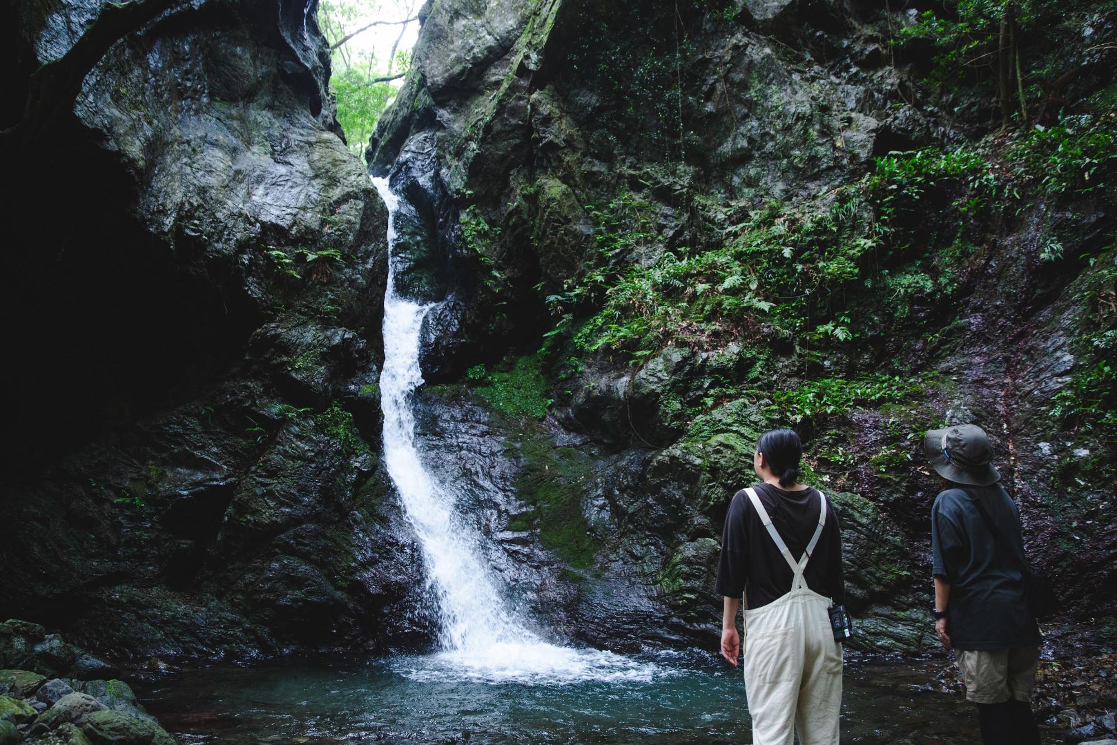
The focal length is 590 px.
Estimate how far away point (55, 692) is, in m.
4.438
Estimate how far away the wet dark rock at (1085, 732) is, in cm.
398.8
